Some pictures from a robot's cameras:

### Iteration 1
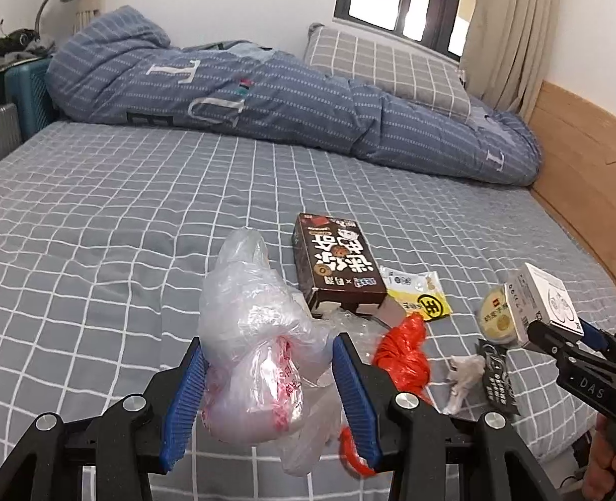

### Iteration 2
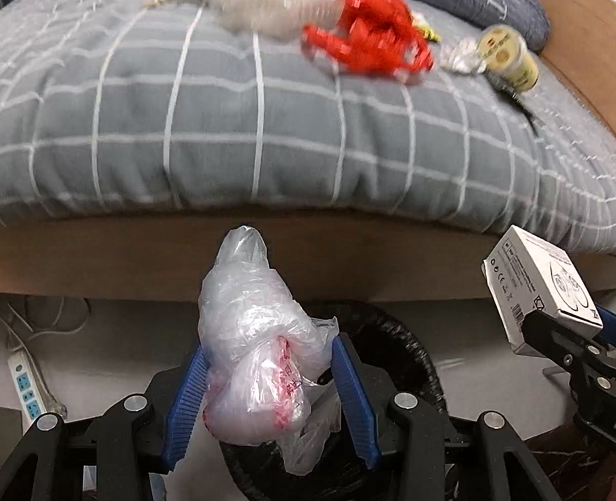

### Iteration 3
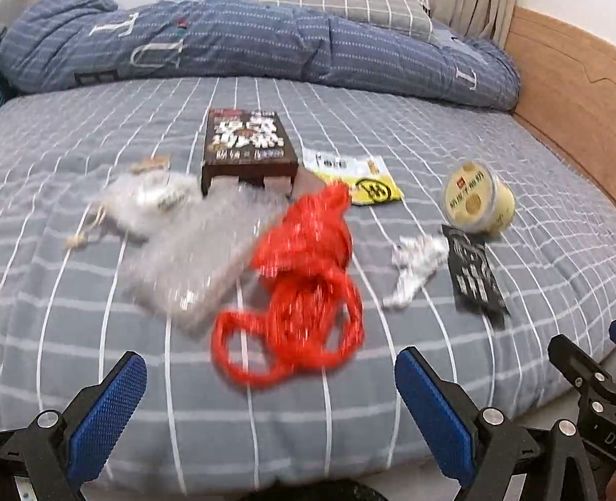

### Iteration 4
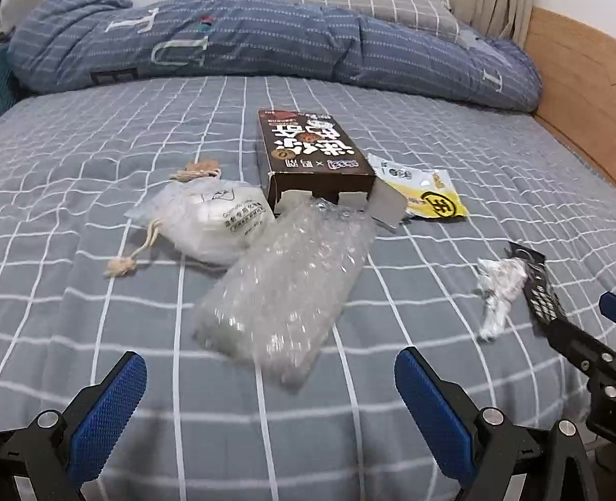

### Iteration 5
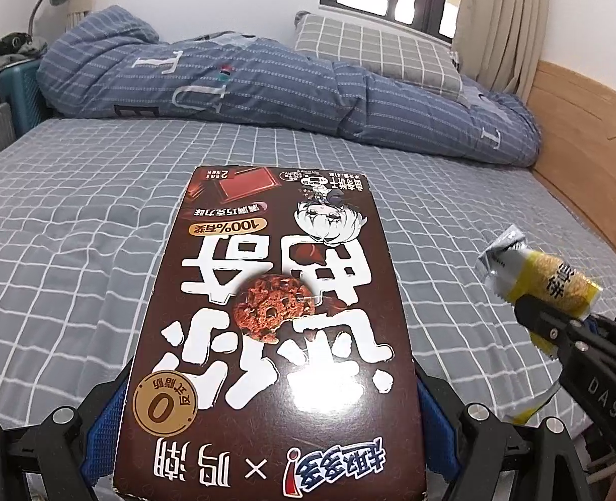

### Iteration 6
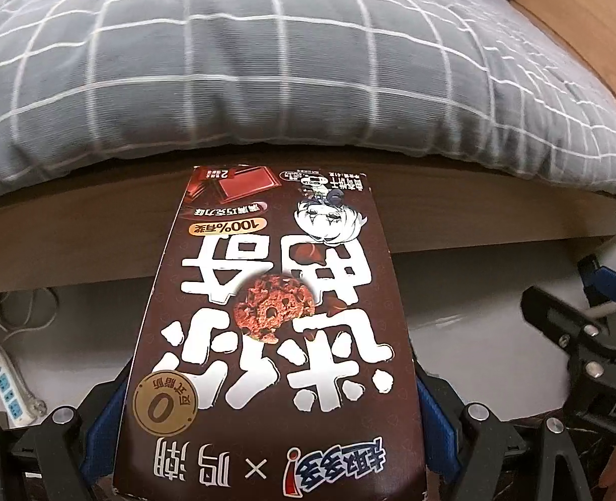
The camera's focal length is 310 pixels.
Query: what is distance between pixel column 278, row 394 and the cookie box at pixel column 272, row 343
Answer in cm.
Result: 1.6cm.
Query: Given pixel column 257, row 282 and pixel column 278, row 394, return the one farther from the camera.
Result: Pixel column 257, row 282.
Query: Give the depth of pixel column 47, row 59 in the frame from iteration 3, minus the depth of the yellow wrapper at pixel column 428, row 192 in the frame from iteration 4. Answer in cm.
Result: 22.2cm.
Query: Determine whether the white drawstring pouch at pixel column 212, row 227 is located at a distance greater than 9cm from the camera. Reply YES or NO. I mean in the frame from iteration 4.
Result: YES.
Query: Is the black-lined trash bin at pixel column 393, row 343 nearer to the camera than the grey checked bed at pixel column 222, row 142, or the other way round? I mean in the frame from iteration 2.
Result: The grey checked bed.
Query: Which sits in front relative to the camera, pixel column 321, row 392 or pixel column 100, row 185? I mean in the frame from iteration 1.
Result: Pixel column 321, row 392.
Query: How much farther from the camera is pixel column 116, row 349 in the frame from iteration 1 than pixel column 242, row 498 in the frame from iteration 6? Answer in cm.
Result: 19.3cm.
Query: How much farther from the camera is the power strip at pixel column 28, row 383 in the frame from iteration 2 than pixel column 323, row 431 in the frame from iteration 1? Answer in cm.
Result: 26.1cm.
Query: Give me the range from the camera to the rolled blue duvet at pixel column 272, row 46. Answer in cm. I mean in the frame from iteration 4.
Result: 64.5cm.
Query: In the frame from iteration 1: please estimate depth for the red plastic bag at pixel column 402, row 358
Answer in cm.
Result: 27.2cm.
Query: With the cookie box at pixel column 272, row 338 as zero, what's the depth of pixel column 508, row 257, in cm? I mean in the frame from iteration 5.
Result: 6.1cm.
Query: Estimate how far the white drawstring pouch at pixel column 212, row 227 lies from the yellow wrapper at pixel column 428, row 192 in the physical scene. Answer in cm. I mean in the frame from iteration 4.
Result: 24.2cm.
